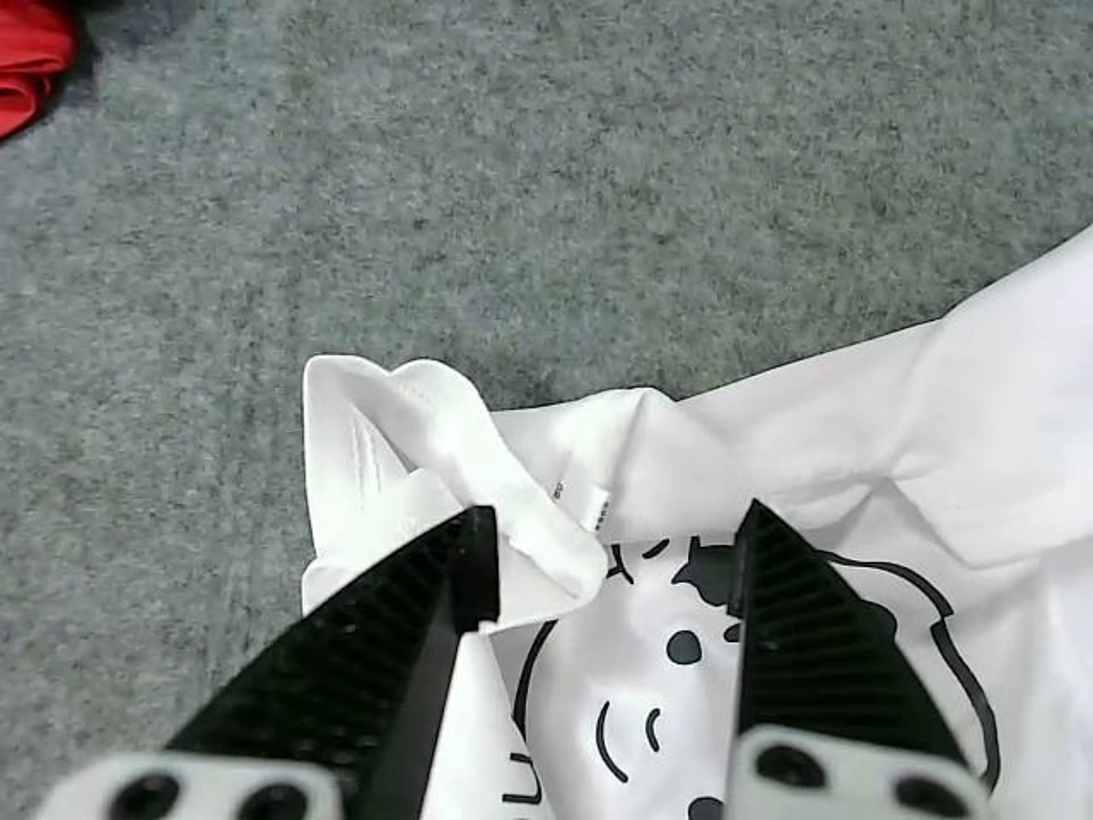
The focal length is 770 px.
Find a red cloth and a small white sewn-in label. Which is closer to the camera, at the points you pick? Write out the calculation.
Red cloth: at (36, 29), depth ≈ 24.8 cm
Small white sewn-in label: at (586, 503), depth ≈ 20.8 cm
Depths: 20.8 < 24.8
Closer: small white sewn-in label
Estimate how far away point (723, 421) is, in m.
0.233
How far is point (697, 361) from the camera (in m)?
0.242
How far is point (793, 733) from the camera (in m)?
0.081
